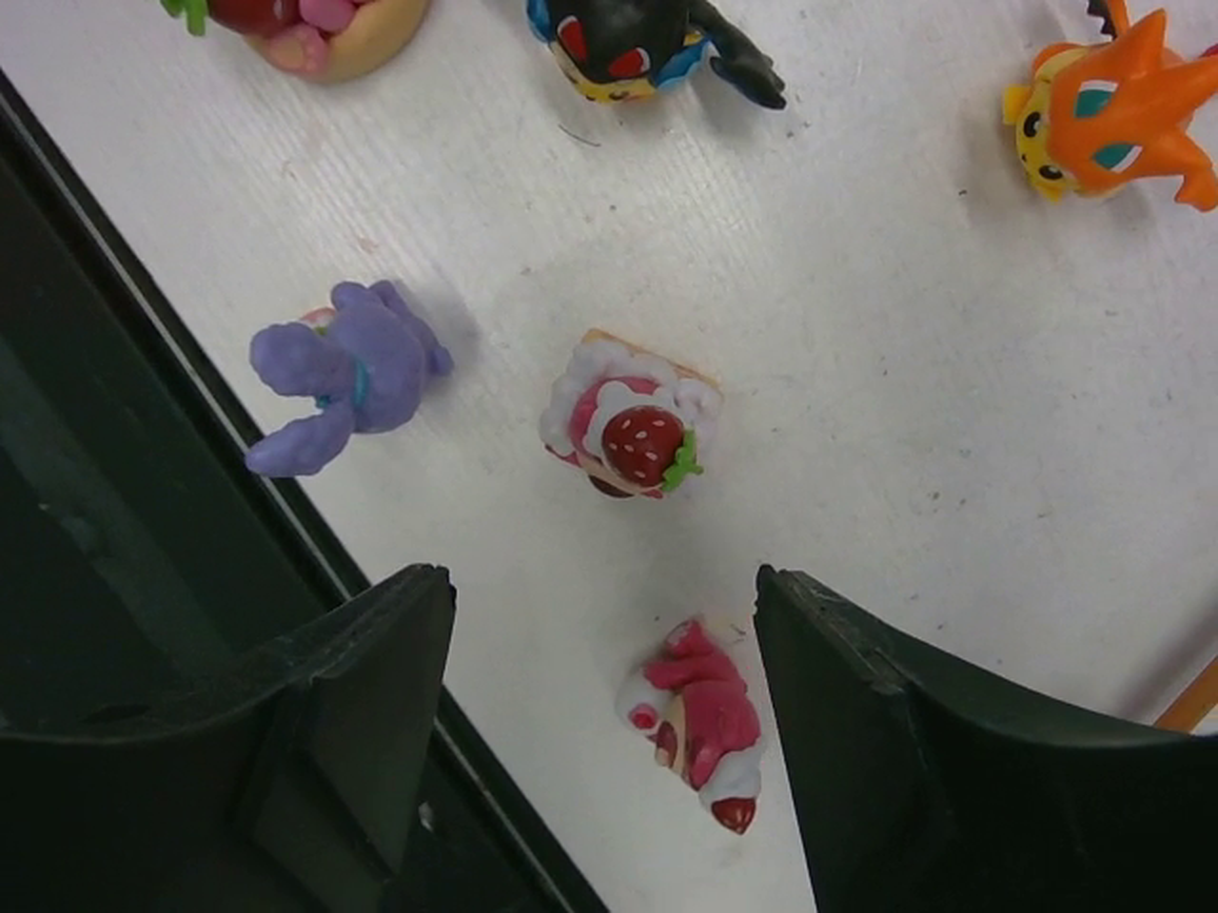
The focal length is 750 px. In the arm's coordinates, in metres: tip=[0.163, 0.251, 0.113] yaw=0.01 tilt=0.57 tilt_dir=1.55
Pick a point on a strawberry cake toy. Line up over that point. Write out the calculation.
Strawberry cake toy: at (632, 421)
Going straight down, the gripper lands at: (589, 464)
Offset right in the image ≈ 0.011 m
Offset up in the image ≈ 0.015 m
Image right, in the arm's axes = (cos(yaw), sin(yaw)) = (cos(0.01), sin(0.01)) = (1.000, 0.010)
Image up, in the arm's axes = (-sin(yaw), cos(yaw)) = (-0.010, 1.000)
Move = offset right × image right + offset up × image up = 0.011 × (1.000, 0.010) + 0.015 × (-0.010, 1.000) = (0.011, 0.015) m
Target = tip + move = (0.163, 0.251) + (0.011, 0.015) = (0.174, 0.266) m
Length of the move = √(0.011² + 0.015²) = 0.019 m
Lined up before the move (within 0.02 m)? 0.019 < 0.02, so yes
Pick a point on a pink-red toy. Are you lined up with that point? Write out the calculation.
Pink-red toy: at (703, 719)
Going straight down, the gripper lands at: (589, 464)
Offset right in the image ≈ 0.035 m
Offset up in the image ≈ -0.085 m
Image right, in the arm's axes = (cos(yaw), sin(yaw)) = (cos(0.01), sin(0.01)) = (1.000, 0.010)
Image up, in the arm's axes = (-sin(yaw), cos(yaw)) = (-0.010, 1.000)
Move = offset right × image right + offset up × image up = 0.035 × (1.000, 0.010) + (-0.085) × (-0.010, 1.000) = (0.036, -0.085) m
Target = tip + move = (0.163, 0.251) + (0.036, -0.085) = (0.199, 0.166) m
Length of the move = √(0.036² + (-0.085)²) = 0.092 m
Lined up (within 0.02 m)? 0.092 ≥ 0.02, so no
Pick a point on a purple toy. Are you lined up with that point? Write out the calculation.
Purple toy: at (347, 364)
Going straight down, the gripper lands at: (589, 464)
Offset right in the image ≈ -0.061 m
Offset up in the image ≈ 0.029 m
Image right, in the arm's axes = (cos(yaw), sin(yaw)) = (cos(0.01), sin(0.01)) = (1.000, 0.010)
Image up, in the arm's axes = (-sin(yaw), cos(yaw)) = (-0.010, 1.000)
Move = offset right × image right + offset up × image up = -0.061 × (1.000, 0.010) + 0.029 × (-0.010, 1.000) = (-0.061, 0.028) m
Target = tip + move = (0.163, 0.251) + (-0.061, 0.028) = (0.102, 0.279) m
Length of the move = √((-0.061)² + 0.028²) = 0.067 m
Lined up (within 0.02 m)? 0.067 ≥ 0.02, so no
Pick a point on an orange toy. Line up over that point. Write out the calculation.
Orange toy: at (1114, 105)
Going straight down, the gripper lands at: (589, 464)
Offset right in the image ≈ 0.125 m
Offset up in the image ≈ 0.091 m
Image right, in the arm's axes = (cos(yaw), sin(yaw)) = (cos(0.01), sin(0.01)) = (1.000, 0.010)
Image up, in the arm's axes = (-sin(yaw), cos(yaw)) = (-0.010, 1.000)
Move = offset right × image right + offset up × image up = 0.125 × (1.000, 0.010) + 0.091 × (-0.010, 1.000) = (0.124, 0.092) m
Target = tip + move = (0.163, 0.251) + (0.124, 0.092) = (0.287, 0.343) m
Length of the move = √(0.124² + 0.092²) = 0.154 m
Lined up before the move (within 0.02 m)? 0.154 ≥ 0.02, so no
